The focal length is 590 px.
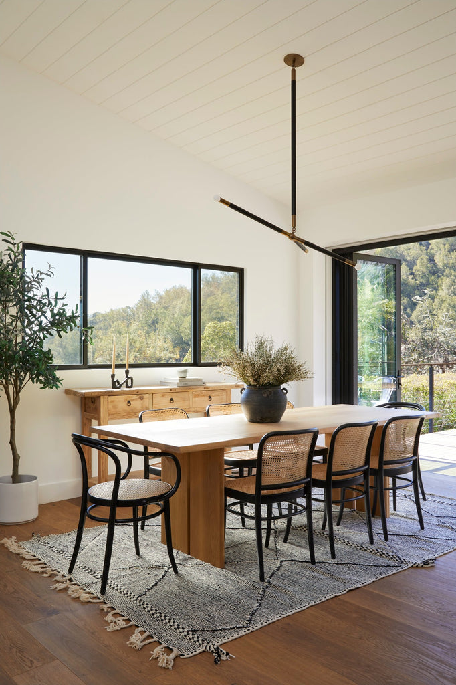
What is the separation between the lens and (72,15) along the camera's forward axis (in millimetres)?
3871

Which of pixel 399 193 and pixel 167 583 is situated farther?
pixel 399 193

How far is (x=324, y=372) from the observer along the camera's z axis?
6.50 meters

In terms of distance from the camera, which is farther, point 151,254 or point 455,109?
point 151,254

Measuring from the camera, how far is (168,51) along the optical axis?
4121 millimetres

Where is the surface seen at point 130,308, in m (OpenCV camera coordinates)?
(-0.89, -0.31, 5.41)

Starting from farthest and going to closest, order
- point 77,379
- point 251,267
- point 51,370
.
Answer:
point 251,267 > point 77,379 > point 51,370

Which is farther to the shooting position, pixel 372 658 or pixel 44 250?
pixel 44 250

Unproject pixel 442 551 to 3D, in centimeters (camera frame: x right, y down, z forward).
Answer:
(127, 124, 351)

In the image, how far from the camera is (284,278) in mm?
6516

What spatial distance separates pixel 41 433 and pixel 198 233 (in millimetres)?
2425

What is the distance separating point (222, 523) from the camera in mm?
3217

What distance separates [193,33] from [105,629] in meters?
3.55

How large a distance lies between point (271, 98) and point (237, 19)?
871mm

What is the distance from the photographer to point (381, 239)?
229 inches

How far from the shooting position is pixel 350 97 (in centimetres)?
433

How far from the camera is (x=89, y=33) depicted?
4031 millimetres

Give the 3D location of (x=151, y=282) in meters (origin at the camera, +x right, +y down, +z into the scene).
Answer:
(-0.72, -0.56, 5.57)

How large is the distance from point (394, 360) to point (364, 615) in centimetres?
386

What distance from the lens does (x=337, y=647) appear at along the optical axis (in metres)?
2.41

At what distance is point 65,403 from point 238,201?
2.70 m

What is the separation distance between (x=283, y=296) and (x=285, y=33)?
3138 mm

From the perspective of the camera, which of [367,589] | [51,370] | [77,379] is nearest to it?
[367,589]
